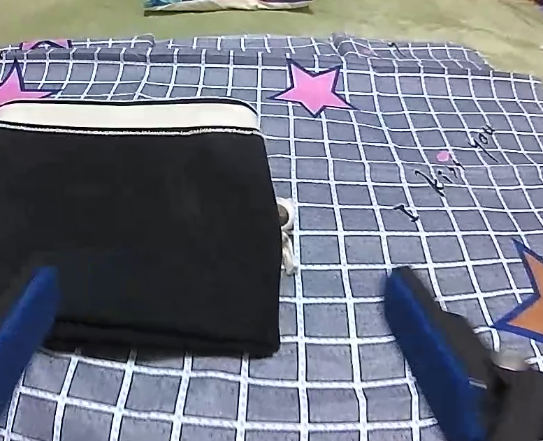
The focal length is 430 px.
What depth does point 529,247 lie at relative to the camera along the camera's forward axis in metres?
0.42

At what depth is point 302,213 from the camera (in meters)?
0.44

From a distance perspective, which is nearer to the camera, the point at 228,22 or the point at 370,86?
the point at 370,86

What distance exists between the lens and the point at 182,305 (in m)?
0.31

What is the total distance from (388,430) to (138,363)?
0.19 meters

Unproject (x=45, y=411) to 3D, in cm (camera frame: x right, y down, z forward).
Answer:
(-15.7, 14.8, 26.3)

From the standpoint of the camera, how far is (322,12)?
88.1 centimetres

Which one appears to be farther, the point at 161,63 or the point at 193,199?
the point at 161,63

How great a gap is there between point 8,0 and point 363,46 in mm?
928

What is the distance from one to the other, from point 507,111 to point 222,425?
602 mm

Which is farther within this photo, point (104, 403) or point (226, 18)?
point (226, 18)

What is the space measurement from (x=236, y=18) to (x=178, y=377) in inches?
29.42

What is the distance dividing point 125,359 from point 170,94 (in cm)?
40.5

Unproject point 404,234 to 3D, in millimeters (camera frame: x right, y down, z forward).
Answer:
(137, 18, 429)

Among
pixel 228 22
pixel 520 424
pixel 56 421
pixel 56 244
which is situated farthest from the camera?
pixel 228 22

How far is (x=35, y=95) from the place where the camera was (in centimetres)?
56.5

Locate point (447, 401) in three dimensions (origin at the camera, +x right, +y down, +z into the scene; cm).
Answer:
(4.0, 4.1, 8.5)

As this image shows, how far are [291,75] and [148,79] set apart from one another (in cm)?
21.8

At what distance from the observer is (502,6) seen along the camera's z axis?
3.596 feet

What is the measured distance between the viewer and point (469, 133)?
0.56 meters

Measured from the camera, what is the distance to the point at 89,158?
39.5cm

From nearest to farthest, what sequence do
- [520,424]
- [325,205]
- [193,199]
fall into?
[520,424] → [193,199] → [325,205]

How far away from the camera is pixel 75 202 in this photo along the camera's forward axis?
1.187 ft
